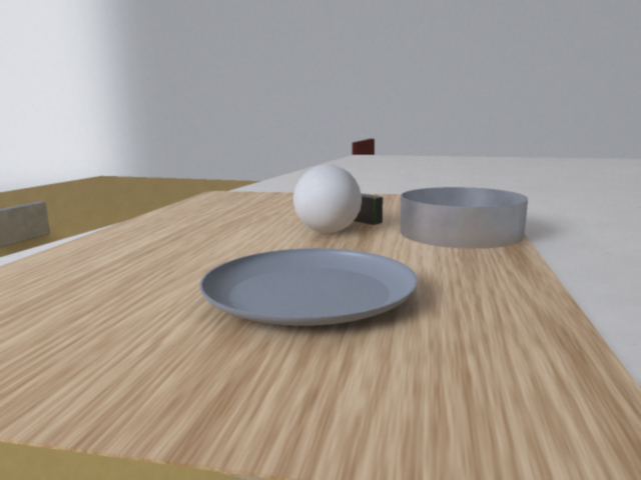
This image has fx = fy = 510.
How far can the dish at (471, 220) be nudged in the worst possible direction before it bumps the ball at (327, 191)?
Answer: 38 mm
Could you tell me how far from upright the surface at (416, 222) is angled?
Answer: 1°
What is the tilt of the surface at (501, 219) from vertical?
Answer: 1°
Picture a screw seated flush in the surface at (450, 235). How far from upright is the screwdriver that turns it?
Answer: 88°
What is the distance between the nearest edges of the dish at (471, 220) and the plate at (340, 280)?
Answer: 92 mm
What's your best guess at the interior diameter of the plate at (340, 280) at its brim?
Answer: 136 mm
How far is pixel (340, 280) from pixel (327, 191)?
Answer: 135 mm
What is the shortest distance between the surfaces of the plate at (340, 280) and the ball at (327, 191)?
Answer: 79 mm
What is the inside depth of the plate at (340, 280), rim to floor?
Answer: 11 mm
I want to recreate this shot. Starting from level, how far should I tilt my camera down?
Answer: 14°
